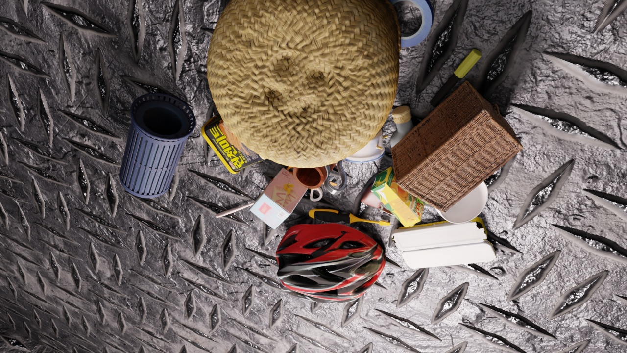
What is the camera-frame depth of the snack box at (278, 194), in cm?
104.4
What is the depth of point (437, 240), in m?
1.00
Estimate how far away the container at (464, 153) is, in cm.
77.8
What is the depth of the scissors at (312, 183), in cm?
103.9
